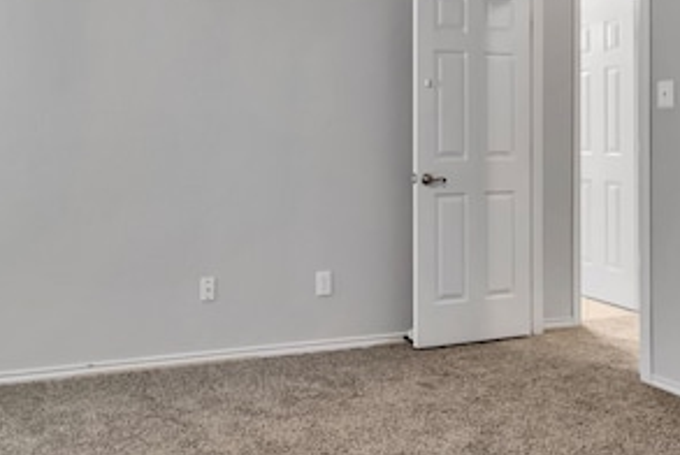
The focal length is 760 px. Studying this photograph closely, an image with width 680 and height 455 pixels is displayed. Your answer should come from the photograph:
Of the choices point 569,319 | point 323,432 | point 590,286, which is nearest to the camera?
point 323,432

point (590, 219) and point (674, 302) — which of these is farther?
point (590, 219)

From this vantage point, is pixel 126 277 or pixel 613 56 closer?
pixel 126 277

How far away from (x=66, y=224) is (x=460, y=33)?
224 cm

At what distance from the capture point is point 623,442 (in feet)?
10.1

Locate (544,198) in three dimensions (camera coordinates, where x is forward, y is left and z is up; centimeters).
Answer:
(446, -113, 18)

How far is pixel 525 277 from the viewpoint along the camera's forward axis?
4.39 metres

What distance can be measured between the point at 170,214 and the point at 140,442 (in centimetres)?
116

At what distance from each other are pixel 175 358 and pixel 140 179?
89cm

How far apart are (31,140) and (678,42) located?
2907mm

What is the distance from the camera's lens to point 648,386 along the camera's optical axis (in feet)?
12.2

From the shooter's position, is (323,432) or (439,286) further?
(439,286)

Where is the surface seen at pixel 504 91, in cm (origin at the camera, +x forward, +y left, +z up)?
(420, -88, 75)

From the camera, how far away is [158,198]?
3.58 m

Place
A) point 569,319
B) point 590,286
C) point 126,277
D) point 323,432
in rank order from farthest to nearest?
point 590,286 > point 569,319 > point 126,277 > point 323,432

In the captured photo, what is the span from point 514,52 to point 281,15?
132 centimetres

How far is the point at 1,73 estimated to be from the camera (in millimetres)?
3163

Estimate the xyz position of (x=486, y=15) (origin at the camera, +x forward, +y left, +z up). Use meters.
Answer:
(4.08, -0.77, 1.15)

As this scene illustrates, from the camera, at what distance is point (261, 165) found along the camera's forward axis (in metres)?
3.80

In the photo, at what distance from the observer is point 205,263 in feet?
12.2

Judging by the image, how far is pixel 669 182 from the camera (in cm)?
357

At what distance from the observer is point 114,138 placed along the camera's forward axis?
11.3 feet

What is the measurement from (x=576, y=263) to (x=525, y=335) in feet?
1.86
